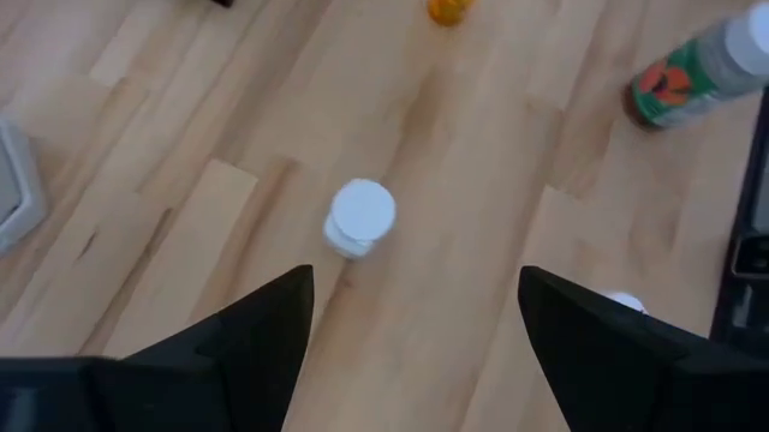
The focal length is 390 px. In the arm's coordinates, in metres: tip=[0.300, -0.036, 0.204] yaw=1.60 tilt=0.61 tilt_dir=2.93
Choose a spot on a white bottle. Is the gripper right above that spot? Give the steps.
White bottle: pixel (362, 215)
Spot straight below the gripper: (357, 305)
Offset right in the image ≈ -0.005 m
Offset up in the image ≈ 0.053 m
Image right, in the arm's axes = (cos(yaw), sin(yaw)) = (cos(1.60), sin(1.60)) = (-0.029, 1.000)
Image up, in the arm's axes = (-sin(yaw), cos(yaw)) = (-1.000, -0.029)
Move = offset right × image right + offset up × image up = -0.005 × (-0.029, 1.000) + 0.053 × (-1.000, -0.029) = (-0.053, -0.007) m
Target = tip + move = (0.300, -0.036) + (-0.053, -0.007) = (0.247, -0.043) m
Distance to move = √((-0.053)² + (-0.007)²) = 0.053 m
Lined up (within 0.02 m)? 0.053 ≥ 0.02, so no
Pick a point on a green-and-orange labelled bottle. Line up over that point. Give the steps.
Green-and-orange labelled bottle: pixel (711, 71)
Spot straight below the gripper: (357, 305)
Offset right in the image ≈ 0.267 m
Offset up in the image ≈ 0.177 m
Image right, in the arm's axes = (cos(yaw), sin(yaw)) = (cos(1.60), sin(1.60)) = (-0.029, 1.000)
Image up, in the arm's axes = (-sin(yaw), cos(yaw)) = (-1.000, -0.029)
Move = offset right × image right + offset up × image up = 0.267 × (-0.029, 1.000) + 0.177 × (-1.000, -0.029) = (-0.185, 0.262) m
Target = tip + move = (0.300, -0.036) + (-0.185, 0.262) = (0.115, 0.226) m
Distance to move = √((-0.185)² + 0.262²) = 0.321 m
Lined up before the move (within 0.02 m)? 0.321 ≥ 0.02, so no
